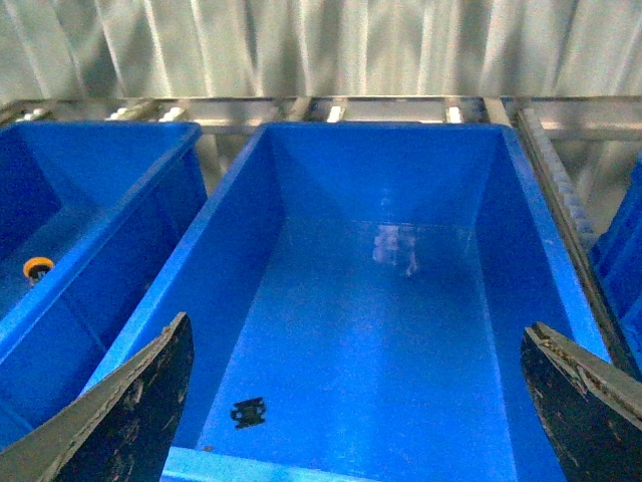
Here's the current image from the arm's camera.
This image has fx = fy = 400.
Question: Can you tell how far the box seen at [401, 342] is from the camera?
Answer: Around 49.7cm

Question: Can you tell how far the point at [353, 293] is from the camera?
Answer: Around 57.0cm

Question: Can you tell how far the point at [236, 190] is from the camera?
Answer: Around 51.3cm

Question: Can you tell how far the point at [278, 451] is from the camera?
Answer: Around 39.9cm

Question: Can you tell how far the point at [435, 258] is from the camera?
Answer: Around 62.1cm

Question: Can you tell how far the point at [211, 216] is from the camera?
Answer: Around 44.3cm

